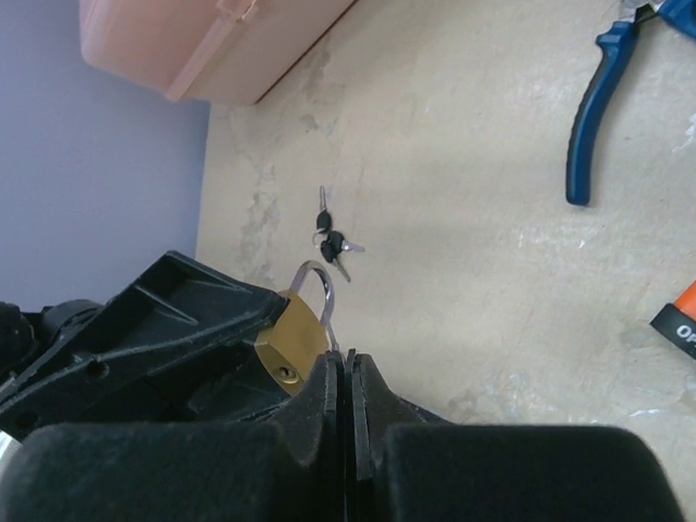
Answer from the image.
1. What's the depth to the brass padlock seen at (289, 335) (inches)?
About 7.4in from the camera.
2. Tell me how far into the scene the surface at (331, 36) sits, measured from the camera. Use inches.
Estimated at 20.7in.
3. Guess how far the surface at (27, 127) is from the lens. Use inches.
About 25.2in.
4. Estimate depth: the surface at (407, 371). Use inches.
Close to 16.6in.
